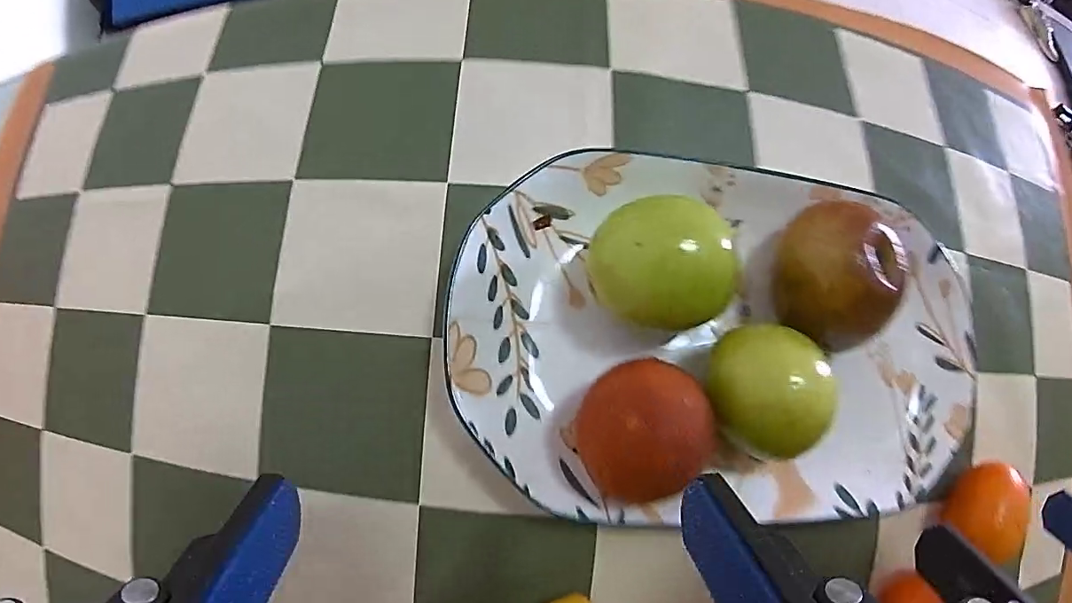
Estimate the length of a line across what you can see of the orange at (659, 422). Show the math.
True span ≈ 5.0 cm
Edges: (582, 461), (707, 399)
Span in the image = sqrt((707 - 582)^2 + (461 - 399)^2) = 140 px
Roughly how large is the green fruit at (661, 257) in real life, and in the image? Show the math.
True span ≈ 5.2 cm
Edges: (649, 196), (676, 330)
Span in the image = sqrt((676 - 649)^2 + (330 - 196)^2) = 137 px
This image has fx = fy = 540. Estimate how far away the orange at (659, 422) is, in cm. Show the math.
Distance = focal length * true span / span in the image = 540 * 5.0 / 140 = 19.3 cm
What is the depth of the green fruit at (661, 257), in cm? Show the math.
Distance = focal length * true span / span in the image = 540 * 5.2 / 137 = 20.5 cm
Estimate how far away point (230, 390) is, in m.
0.243
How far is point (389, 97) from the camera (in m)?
0.265
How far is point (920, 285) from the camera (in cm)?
22.2
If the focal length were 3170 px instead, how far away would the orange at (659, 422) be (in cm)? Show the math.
Distance = focal length * true span / span in the image = 3170 * 5.0 / 140 = 113.2 cm
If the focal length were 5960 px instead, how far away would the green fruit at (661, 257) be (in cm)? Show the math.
Distance = focal length * true span / span in the image = 5960 * 5.2 / 137 = 226.2 cm
